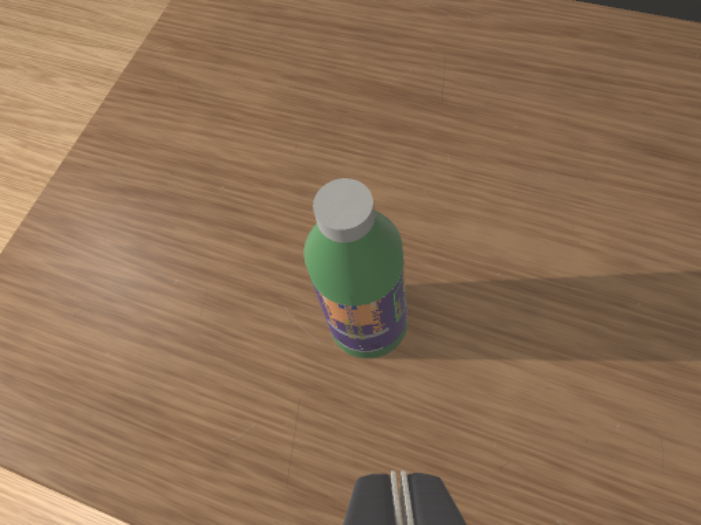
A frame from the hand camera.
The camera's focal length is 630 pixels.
Q: Give me the direct distance from the bottle at pixel (357, 270) to point (321, 232).
A) 0.029m
B) 0.046m
A: A)
Q: Say the depth of point (674, 509).
A) 0.766m
B) 0.536m
C) 0.375m
A: C)
Q: depth from camera for the bottle at pixel (357, 270)
A) 0.333m
B) 0.202m
C) 0.547m
D) 0.123m
A: A)
